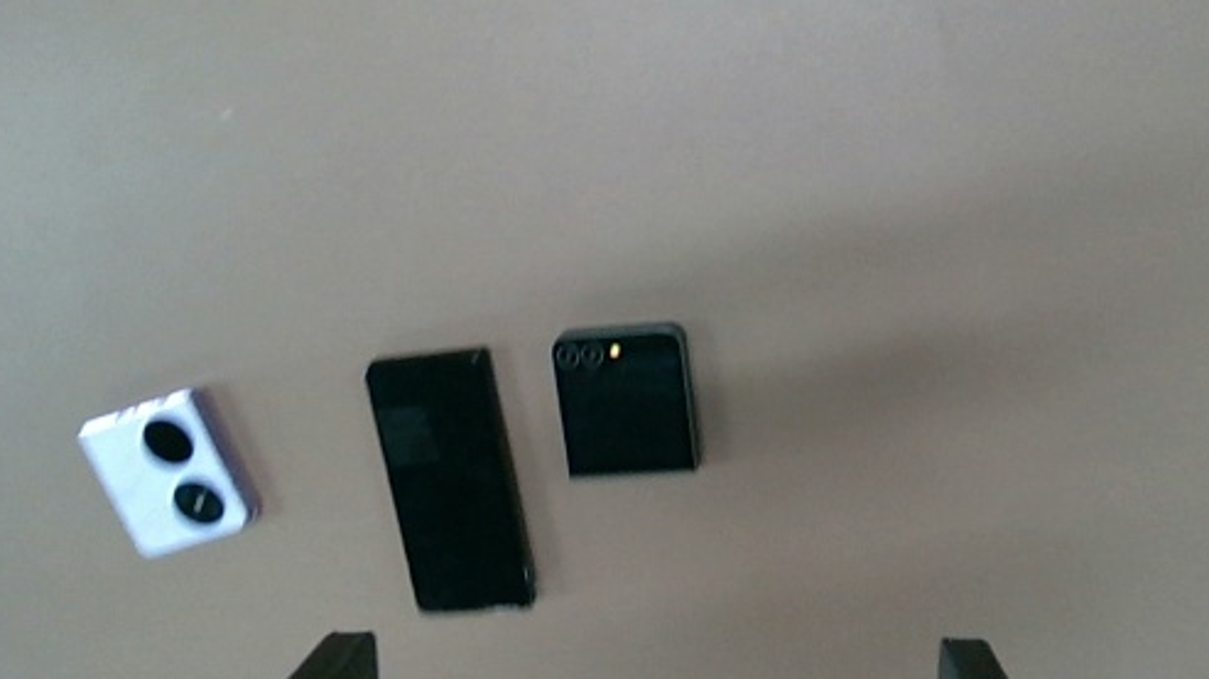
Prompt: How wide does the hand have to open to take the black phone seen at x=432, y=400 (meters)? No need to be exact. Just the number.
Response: 0.07

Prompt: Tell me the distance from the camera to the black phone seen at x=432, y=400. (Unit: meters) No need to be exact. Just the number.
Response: 0.53

